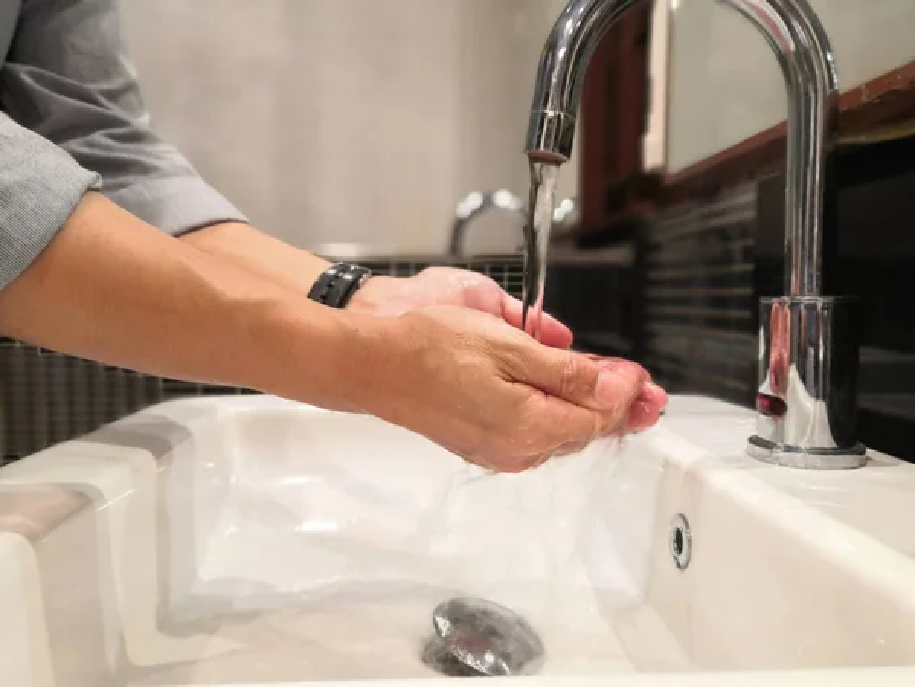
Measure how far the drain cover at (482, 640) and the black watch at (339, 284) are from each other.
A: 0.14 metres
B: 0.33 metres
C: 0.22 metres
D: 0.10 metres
B
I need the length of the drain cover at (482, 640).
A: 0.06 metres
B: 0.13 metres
A
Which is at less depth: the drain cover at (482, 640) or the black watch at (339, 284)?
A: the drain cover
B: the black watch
A
